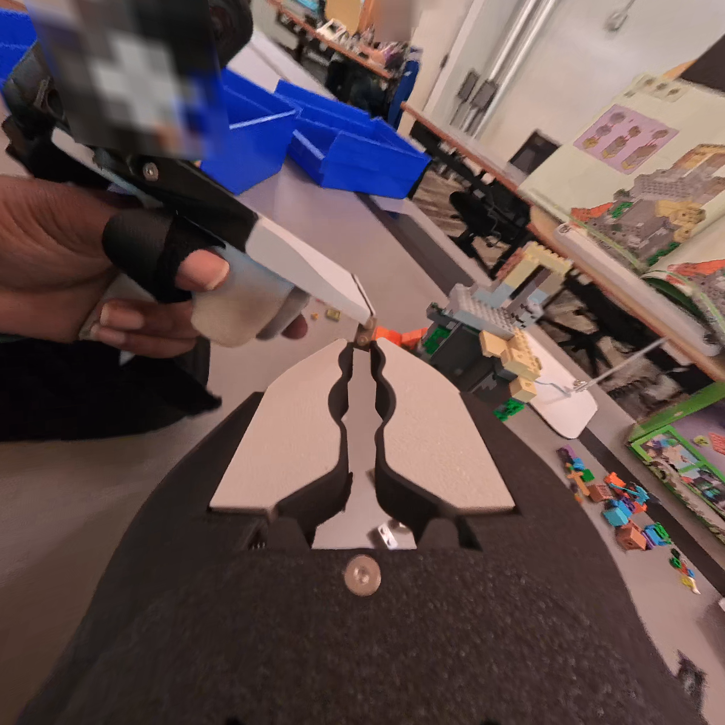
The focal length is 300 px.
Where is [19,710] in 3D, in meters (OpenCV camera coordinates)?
(-0.138, 0.140, 0.122)

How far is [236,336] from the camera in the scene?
0.428 ft

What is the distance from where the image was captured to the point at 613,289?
14.33 inches

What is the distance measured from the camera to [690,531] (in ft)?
1.246

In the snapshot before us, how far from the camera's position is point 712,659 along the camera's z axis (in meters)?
0.272

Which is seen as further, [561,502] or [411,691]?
[561,502]

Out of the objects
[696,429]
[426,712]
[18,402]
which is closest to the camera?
[426,712]

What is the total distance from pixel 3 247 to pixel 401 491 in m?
0.166

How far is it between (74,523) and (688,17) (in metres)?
5.448

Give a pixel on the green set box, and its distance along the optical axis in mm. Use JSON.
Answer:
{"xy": [686, 451], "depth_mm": 400}

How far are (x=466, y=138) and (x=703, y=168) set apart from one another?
2.358 meters

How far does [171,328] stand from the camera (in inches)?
6.02

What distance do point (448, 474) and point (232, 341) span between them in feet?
0.339

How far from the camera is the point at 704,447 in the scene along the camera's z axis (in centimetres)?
38.8

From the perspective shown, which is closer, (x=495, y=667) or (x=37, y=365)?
(x=495, y=667)

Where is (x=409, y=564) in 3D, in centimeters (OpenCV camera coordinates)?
(0.8, 3.4, 5.1)

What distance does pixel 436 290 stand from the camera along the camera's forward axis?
1.699 ft

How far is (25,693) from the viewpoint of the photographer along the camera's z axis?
125 millimetres
